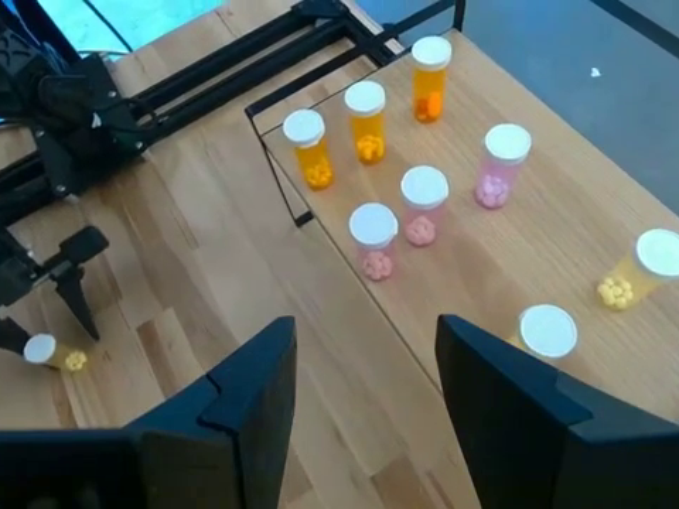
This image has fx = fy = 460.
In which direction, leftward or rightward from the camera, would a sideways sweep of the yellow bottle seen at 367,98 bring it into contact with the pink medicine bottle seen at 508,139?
rightward

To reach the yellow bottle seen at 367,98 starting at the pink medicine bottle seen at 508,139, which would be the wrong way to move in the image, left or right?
right

